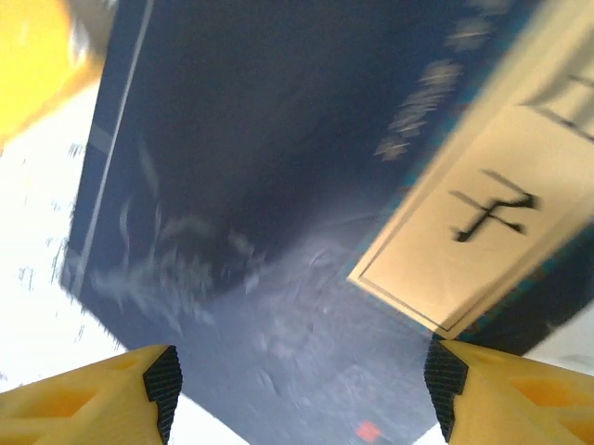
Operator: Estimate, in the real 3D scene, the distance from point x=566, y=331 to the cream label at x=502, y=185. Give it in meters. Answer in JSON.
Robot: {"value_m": 0.038}
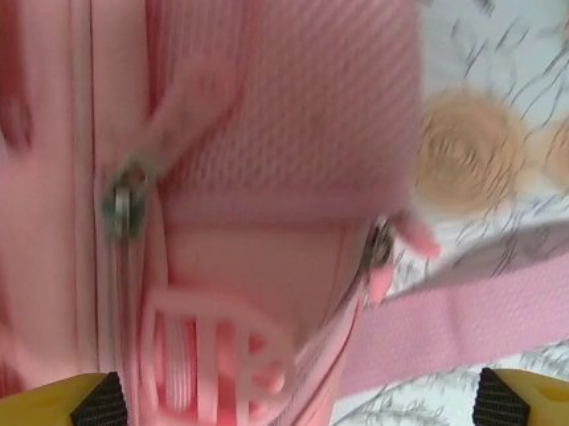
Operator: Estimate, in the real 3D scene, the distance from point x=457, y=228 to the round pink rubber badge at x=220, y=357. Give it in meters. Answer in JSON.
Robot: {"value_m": 0.089}
